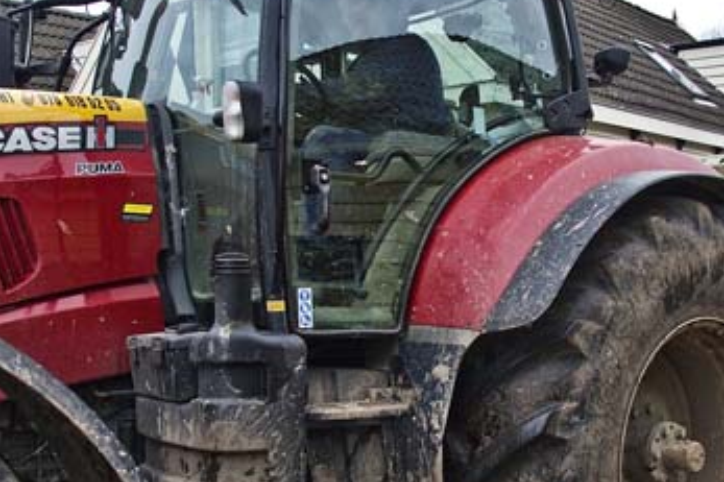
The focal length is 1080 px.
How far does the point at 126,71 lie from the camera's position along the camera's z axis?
11.4 ft

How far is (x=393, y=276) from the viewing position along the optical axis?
10.2ft

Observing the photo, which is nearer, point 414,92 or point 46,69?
point 414,92

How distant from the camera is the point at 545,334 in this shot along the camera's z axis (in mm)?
3060

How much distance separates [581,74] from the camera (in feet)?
12.8

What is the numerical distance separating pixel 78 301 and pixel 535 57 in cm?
183

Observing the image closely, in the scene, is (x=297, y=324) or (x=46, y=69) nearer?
(x=297, y=324)

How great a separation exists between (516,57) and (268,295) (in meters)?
1.35

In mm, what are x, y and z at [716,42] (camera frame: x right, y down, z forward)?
(6239, -3483, 18752)

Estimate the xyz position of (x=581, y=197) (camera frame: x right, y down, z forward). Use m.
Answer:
(0.67, -0.13, 3.24)

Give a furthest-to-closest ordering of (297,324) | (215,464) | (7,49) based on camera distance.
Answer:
(7,49)
(297,324)
(215,464)

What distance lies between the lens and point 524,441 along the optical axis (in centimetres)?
290

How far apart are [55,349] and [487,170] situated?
143 centimetres

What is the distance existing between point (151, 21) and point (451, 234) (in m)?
1.17

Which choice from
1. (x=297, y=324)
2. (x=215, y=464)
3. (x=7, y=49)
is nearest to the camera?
(x=215, y=464)

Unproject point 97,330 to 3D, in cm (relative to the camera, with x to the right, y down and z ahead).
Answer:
(-67, 23, 277)

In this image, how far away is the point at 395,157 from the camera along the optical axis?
3212mm

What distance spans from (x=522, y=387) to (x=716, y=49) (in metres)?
17.2

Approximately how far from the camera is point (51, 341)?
2.70 metres

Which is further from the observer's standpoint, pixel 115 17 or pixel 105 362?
pixel 115 17

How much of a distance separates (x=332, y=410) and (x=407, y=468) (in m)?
0.27

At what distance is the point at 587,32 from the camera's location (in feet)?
48.1

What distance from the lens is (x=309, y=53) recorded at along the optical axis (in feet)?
9.97
